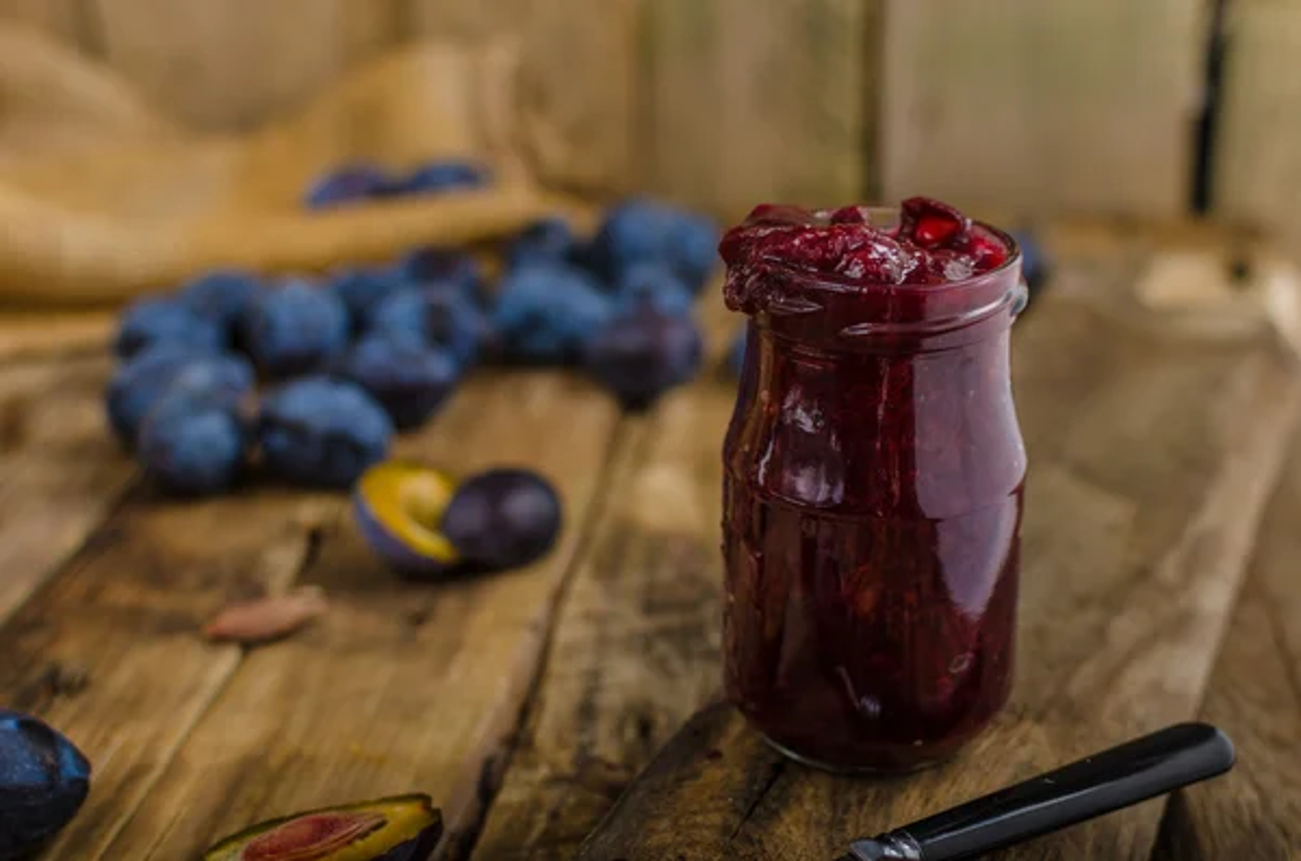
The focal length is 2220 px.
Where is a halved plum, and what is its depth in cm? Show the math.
Position in the image: (406, 517)
Edges: (384, 463), (432, 575)
Size in the image = √((432 - 384)² + (575 - 463)²) = 122 px
True size ≈ 3.2 cm
Distance = focal length × true size / size in the image = 2220 × 3.2 / 122 = 58.2 cm
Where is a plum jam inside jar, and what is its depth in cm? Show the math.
Position in the image: (872, 480)
Edges: (868, 770), (877, 211)
Size in the image = √((877 - 868)² + (770 - 211)²) = 559 px
True size ≈ 11.7 cm
Distance = focal length × true size / size in the image = 2220 × 11.7 / 559 = 46.5 cm
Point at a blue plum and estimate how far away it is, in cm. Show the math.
Position in the image: (168, 380)
Edges: (105, 402), (250, 365)
Size in the image = √((250 - 105)² + (402 - 365)²) = 150 px
True size ≈ 4.5 cm
Distance = focal length × true size / size in the image = 2220 × 4.5 / 150 = 66.6 cm
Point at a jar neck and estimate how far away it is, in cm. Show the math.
Position in the image: (887, 313)
Edges: (753, 317), (1024, 304)
Size in the image = √((1024 - 753)² + (317 - 304)²) = 271 px
True size ≈ 5.5 cm
Distance = focal length × true size / size in the image = 2220 × 5.5 / 271 = 45.1 cm
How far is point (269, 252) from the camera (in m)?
0.804
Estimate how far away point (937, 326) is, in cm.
45.2
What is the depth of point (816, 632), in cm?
47.3
